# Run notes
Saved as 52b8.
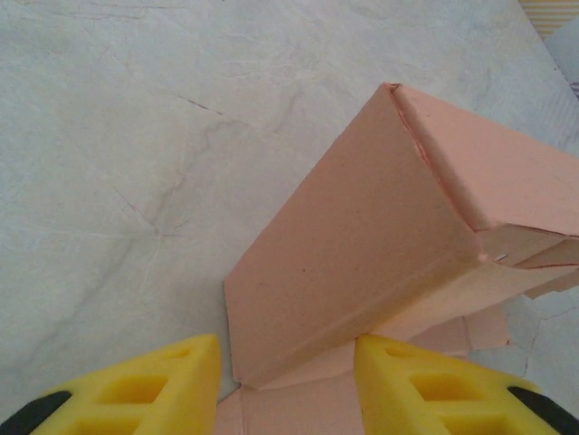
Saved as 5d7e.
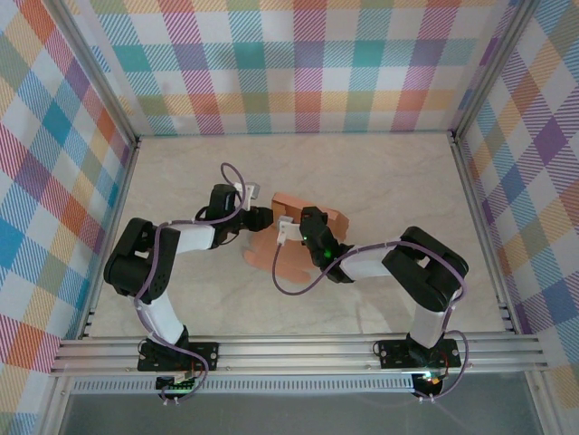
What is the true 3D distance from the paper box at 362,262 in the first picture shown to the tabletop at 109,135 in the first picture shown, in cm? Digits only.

11.7

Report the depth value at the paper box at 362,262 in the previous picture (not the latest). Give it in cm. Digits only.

8.0

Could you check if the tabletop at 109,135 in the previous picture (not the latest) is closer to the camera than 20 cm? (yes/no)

yes

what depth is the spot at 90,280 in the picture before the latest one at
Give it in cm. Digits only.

12.2

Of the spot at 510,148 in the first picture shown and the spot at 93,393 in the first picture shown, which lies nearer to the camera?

spot at 93,393 in the first picture shown

